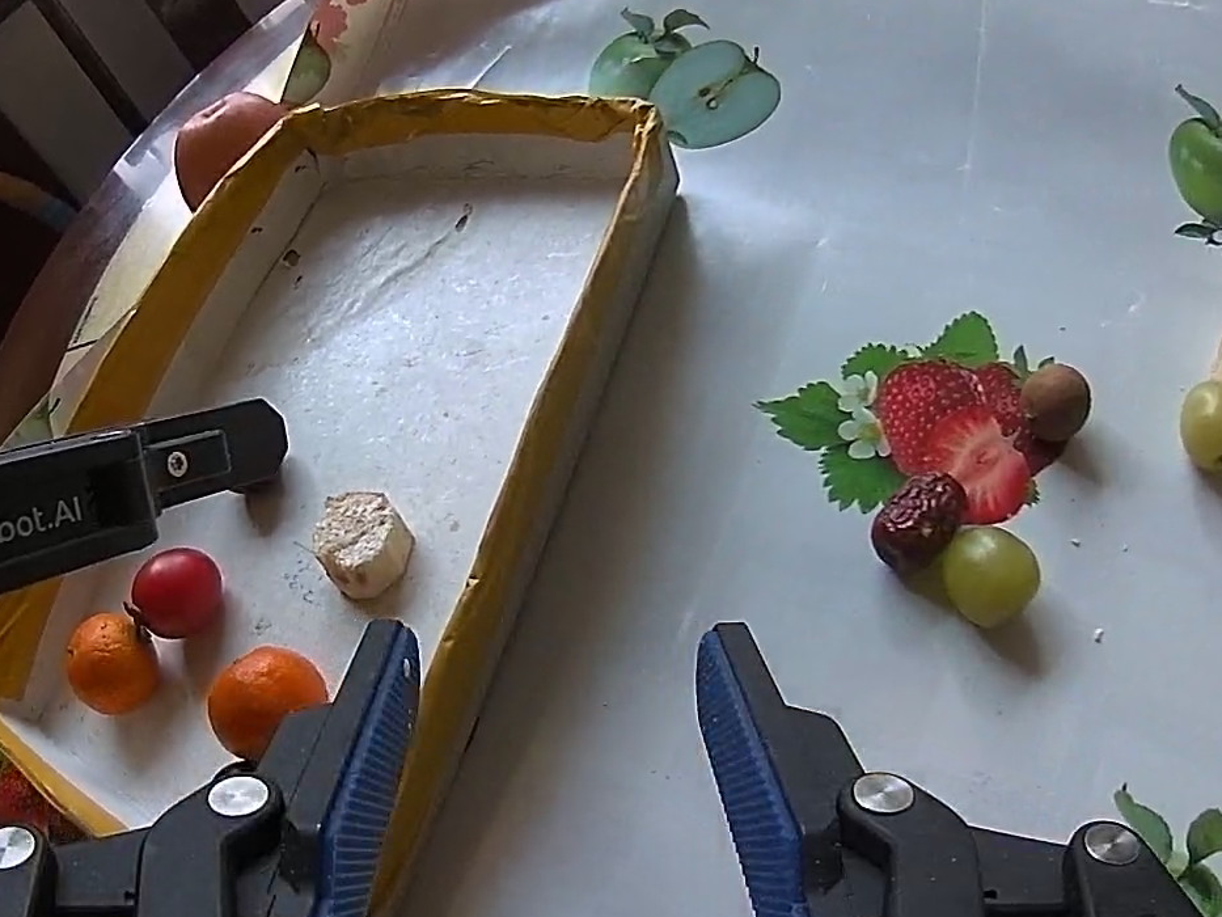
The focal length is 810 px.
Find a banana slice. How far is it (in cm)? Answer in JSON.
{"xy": [367, 542], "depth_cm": 23.8}
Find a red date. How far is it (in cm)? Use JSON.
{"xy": [920, 519], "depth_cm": 19.0}
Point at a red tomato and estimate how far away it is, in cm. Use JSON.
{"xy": [177, 591], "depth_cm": 24.4}
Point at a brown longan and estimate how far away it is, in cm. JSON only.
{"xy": [1055, 401], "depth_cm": 19.2}
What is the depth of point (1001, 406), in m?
0.216
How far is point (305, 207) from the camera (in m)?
0.363
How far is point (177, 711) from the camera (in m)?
0.244
